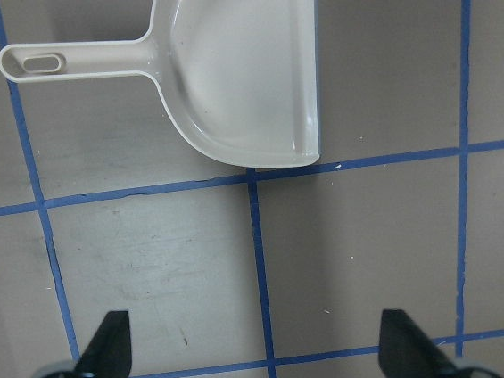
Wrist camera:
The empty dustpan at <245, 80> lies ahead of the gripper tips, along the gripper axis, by 12 inches.
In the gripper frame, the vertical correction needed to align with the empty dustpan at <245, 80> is 5 inches up.
